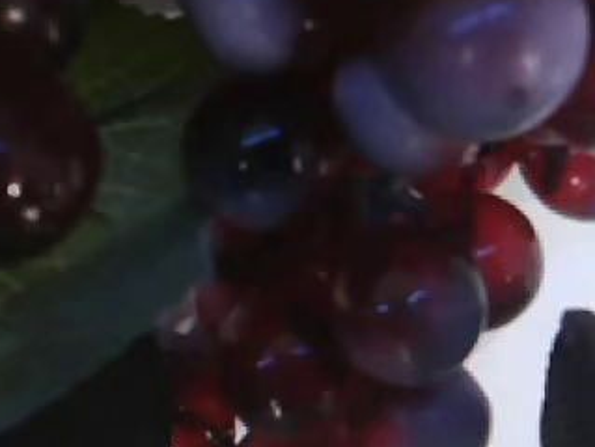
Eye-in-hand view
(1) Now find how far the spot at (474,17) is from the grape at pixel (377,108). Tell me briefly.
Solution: 0.024 metres
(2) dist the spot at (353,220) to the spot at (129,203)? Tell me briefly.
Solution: approx 0.028 metres
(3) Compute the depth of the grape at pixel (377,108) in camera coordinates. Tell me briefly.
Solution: Estimated at 0.098 metres.
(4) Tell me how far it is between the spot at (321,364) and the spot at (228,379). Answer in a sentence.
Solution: My estimate is 0.014 metres.
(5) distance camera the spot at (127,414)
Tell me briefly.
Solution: Close to 0.102 metres.
